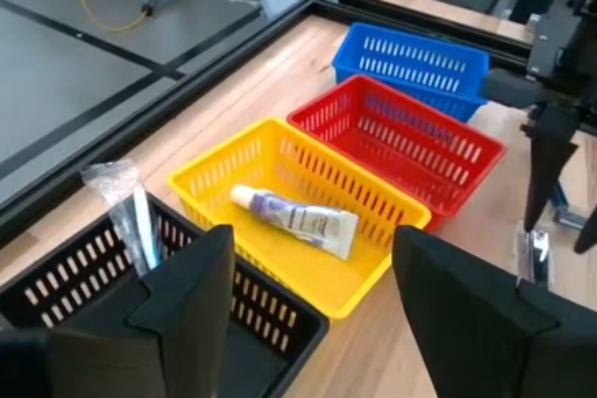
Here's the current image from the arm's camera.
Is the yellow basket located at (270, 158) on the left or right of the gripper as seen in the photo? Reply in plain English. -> left
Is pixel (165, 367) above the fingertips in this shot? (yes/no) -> No.
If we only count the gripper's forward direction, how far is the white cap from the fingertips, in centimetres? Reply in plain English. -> Approximately 22.7 centimetres.
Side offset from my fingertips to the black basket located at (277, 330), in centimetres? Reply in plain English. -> It's 1.0 centimetres to the left.
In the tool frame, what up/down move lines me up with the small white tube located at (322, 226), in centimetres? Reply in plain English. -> You'd move 9.4 centimetres down.
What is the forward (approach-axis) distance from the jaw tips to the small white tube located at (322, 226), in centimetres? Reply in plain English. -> Estimated 19.6 centimetres.
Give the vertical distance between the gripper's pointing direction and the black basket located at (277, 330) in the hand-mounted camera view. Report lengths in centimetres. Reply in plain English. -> Target offset 12.4 centimetres down.
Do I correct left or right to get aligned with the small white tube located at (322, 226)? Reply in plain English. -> From what I can see, right.
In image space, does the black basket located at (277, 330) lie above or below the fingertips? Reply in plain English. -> In the picture, the black basket located at (277, 330) is below the fingertips.
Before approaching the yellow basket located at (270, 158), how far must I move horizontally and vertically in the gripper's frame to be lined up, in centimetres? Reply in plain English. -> Move the gripper 1.6 centimetres to the left and 6.3 centimetres down.
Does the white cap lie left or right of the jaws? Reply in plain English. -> Left, judging by the image.
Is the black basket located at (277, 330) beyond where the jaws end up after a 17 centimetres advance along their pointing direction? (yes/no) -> No.
